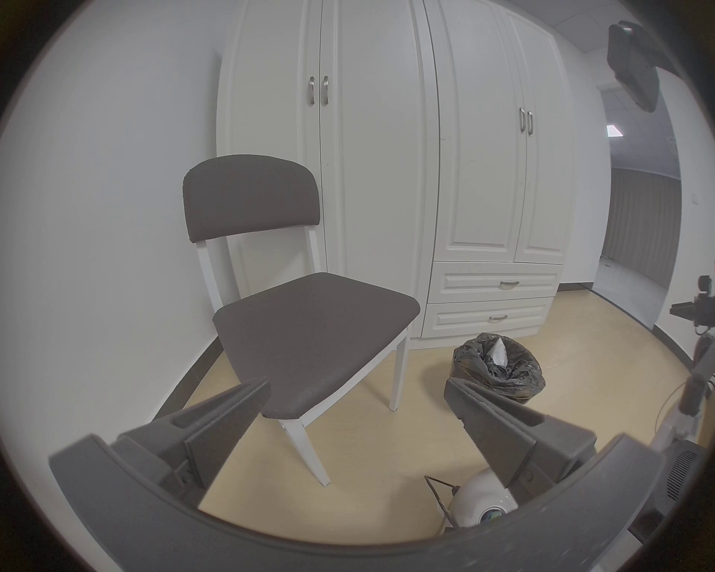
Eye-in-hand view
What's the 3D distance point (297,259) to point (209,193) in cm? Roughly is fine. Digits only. 38
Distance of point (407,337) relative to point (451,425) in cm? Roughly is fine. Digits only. 40
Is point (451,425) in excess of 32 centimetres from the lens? Yes.
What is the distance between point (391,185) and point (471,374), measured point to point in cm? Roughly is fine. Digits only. 64
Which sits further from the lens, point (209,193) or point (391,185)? point (391,185)
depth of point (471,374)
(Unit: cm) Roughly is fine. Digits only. 49
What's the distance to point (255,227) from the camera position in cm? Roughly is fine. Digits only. 45
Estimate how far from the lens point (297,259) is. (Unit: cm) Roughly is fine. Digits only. 69
